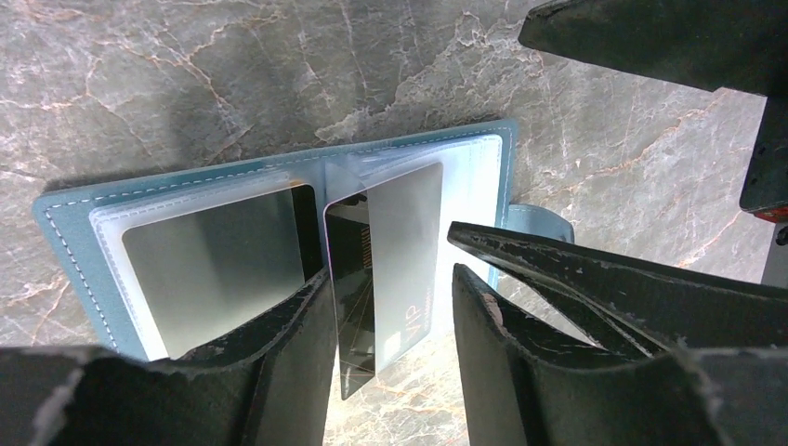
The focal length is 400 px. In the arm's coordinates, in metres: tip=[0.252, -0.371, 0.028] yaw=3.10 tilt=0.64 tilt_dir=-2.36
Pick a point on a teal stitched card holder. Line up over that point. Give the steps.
Teal stitched card holder: at (70, 209)
Going straight down, the gripper lands at: (394, 273)
Offset right in the picture ~ -0.091 m
Offset up in the picture ~ 0.037 m
Picture right, in the arm's axes = (cos(yaw), sin(yaw)) = (cos(3.10), sin(3.10)) = (-0.999, 0.042)
Picture up, in the arm's axes = (-sin(yaw), cos(yaw)) = (-0.042, -0.999)
Move = offset right * picture right + offset up * picture up = -0.091 * (-0.999, 0.042) + 0.037 * (-0.042, -0.999) = (0.089, -0.041) m
Target = tip + move = (0.252, -0.371) + (0.089, -0.041) = (0.341, -0.412) m
Length of the move = sqrt(0.089**2 + (-0.041)**2) = 0.098 m
Already lined up (within 0.02 m)? 0.098 >= 0.02, so no
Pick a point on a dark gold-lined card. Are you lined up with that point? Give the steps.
Dark gold-lined card: at (348, 279)
Going straight down, the gripper lands at: (394, 273)
Offset right in the picture ~ -0.019 m
Offset up in the picture ~ 0.004 m
Picture right, in the arm's axes = (cos(yaw), sin(yaw)) = (cos(3.10), sin(3.10)) = (-0.999, 0.042)
Picture up, in the arm's axes = (-sin(yaw), cos(yaw)) = (-0.042, -0.999)
Move = offset right * picture right + offset up * picture up = -0.019 * (-0.999, 0.042) + 0.004 * (-0.042, -0.999) = (0.019, -0.005) m
Target = tip + move = (0.252, -0.371) + (0.019, -0.005) = (0.271, -0.376) m
Length of the move = sqrt(0.019**2 + (-0.005)**2) = 0.01965 m
Lined up (within 0.02 m)? 0.01965 < 0.02, so yes
